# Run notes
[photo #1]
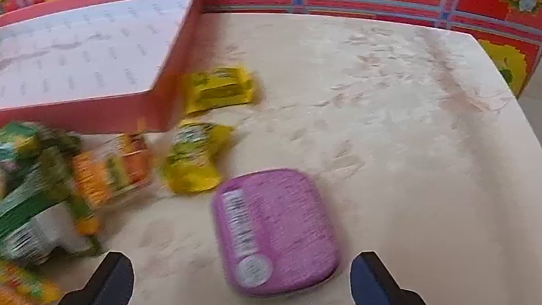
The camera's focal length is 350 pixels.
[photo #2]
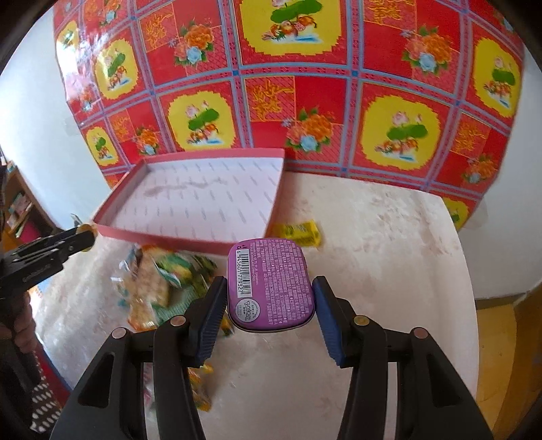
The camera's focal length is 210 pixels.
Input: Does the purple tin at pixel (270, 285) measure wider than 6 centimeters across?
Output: no
